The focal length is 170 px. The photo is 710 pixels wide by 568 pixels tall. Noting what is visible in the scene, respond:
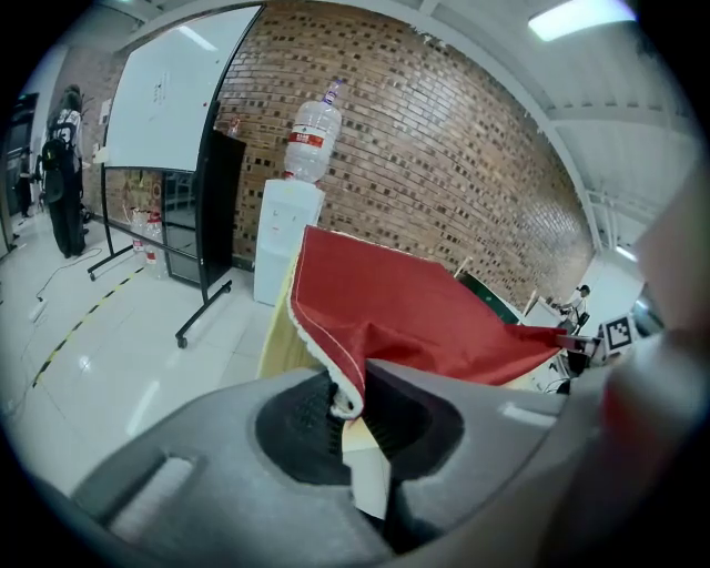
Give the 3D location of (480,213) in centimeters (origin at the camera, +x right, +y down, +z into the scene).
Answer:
(115.3, -61.4, 126.8)

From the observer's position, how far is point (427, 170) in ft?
3.554

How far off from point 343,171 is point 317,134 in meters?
0.398

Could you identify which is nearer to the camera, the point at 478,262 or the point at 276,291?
the point at 276,291

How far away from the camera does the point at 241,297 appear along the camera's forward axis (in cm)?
111.9

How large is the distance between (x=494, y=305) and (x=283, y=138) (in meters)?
2.063

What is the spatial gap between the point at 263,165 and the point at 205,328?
3.825 feet

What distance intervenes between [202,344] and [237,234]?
91.0cm

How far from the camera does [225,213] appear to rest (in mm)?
1018

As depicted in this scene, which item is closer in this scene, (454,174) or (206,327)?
(206,327)

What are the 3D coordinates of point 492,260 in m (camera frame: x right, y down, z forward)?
(1.492, -0.222, 1.528)

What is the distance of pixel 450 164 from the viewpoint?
3.472ft

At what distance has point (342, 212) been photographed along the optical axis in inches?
48.08

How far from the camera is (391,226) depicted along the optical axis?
130.2cm

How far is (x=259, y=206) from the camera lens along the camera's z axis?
44.73 inches

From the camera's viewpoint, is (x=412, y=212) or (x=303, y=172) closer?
(x=303, y=172)

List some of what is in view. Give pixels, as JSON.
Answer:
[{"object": "red cloth", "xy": [411, 315]}]

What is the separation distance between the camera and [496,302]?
3.735 feet
